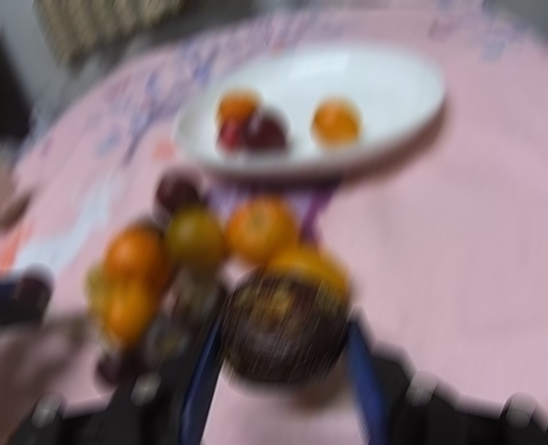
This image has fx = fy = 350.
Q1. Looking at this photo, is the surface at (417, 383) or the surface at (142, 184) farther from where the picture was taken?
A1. the surface at (142, 184)

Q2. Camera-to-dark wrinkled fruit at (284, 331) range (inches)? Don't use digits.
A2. four inches

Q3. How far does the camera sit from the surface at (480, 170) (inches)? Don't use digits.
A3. eight inches

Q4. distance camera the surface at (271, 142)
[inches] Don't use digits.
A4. ten inches

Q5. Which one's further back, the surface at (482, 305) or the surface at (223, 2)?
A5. the surface at (223, 2)

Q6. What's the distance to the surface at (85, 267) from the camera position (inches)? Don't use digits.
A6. ten inches

